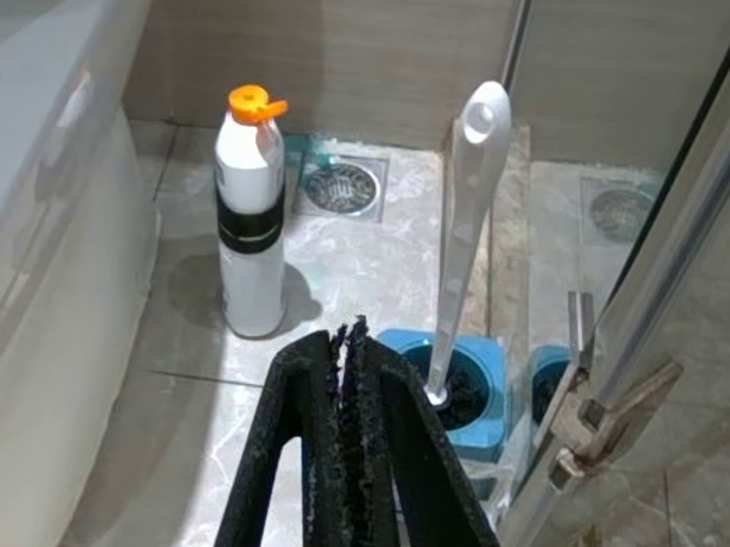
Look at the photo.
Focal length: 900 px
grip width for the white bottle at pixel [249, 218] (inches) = 2.1
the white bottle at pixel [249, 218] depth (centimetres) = 69.9
